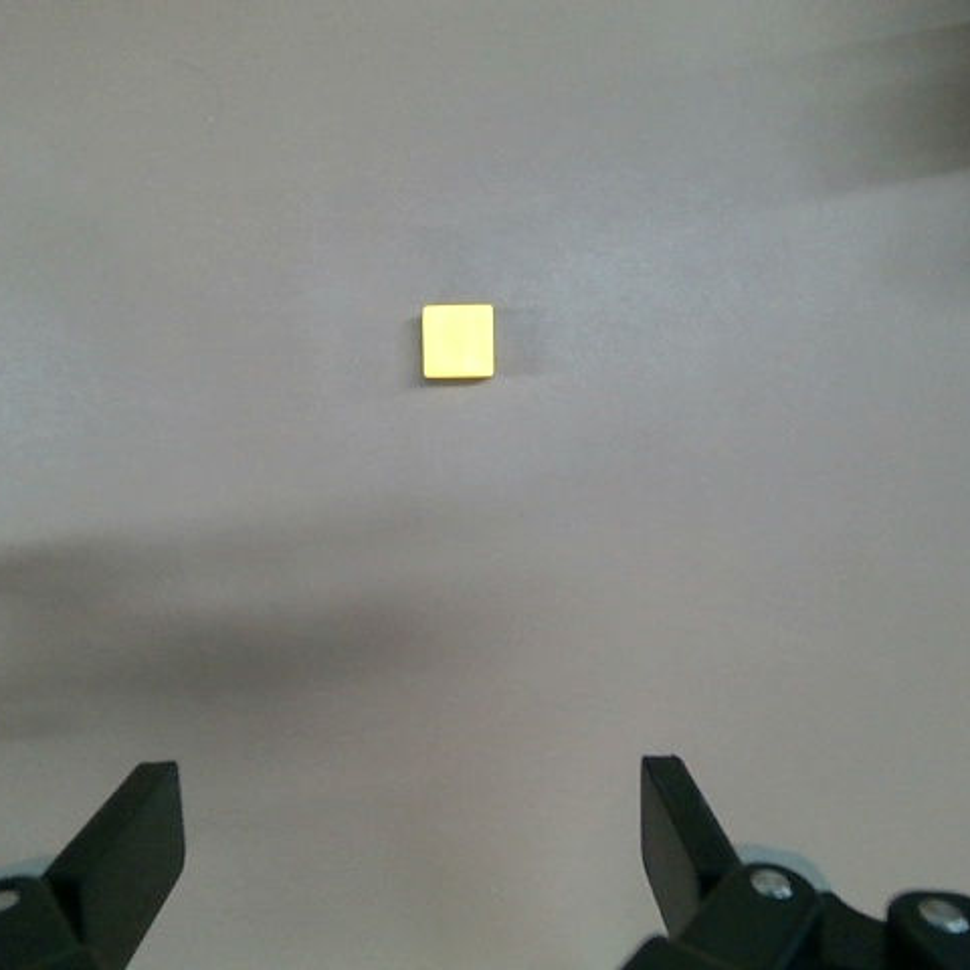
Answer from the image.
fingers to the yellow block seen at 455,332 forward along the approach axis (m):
0.411
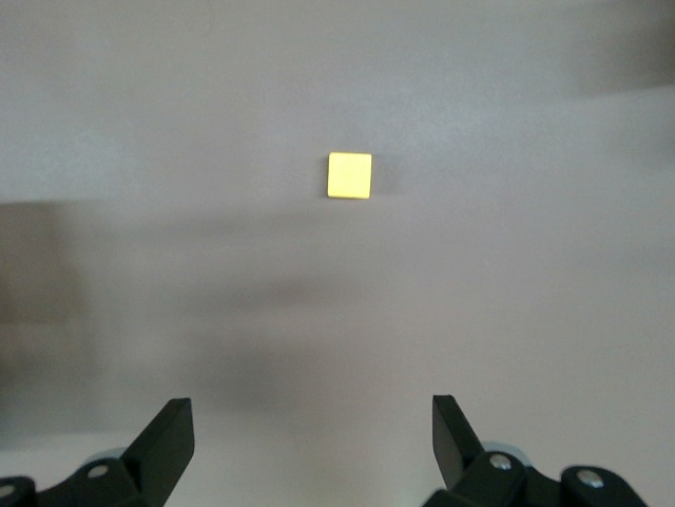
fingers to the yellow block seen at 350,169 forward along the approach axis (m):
0.337
